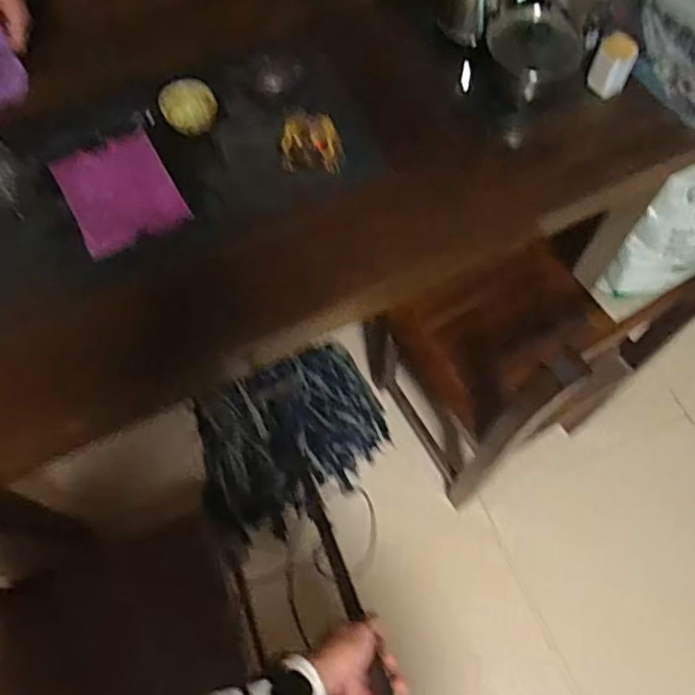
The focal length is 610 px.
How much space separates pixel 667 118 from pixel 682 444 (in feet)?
2.86

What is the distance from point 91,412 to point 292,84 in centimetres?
61.8

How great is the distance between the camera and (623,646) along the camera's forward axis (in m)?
1.52

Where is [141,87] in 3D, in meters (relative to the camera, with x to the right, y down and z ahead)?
(-0.359, -0.454, 1.093)

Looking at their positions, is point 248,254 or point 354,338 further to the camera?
point 354,338

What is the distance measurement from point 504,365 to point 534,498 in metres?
0.54

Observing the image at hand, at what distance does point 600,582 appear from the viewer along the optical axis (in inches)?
61.83

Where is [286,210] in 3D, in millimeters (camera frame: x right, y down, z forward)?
(-95, -213, 968)

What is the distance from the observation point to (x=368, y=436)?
146.7 centimetres

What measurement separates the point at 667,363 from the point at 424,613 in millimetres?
1287

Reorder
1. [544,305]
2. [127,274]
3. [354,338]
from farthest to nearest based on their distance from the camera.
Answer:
[354,338] > [544,305] > [127,274]

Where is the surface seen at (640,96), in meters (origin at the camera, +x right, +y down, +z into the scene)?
(0.496, -0.425, 1.031)

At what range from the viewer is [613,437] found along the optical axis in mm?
1578

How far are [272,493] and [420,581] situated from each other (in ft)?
1.35

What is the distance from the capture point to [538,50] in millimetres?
1003

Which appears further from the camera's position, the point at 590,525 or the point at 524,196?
the point at 590,525

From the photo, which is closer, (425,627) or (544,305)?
(544,305)

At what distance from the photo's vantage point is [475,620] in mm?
1382

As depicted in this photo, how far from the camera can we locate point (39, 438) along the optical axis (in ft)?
2.99

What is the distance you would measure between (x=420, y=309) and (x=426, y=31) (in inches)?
20.05

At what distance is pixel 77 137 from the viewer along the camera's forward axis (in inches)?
41.21

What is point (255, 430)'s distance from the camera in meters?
1.44

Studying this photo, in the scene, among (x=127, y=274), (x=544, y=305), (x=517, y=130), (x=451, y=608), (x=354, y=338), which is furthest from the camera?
(x=354, y=338)
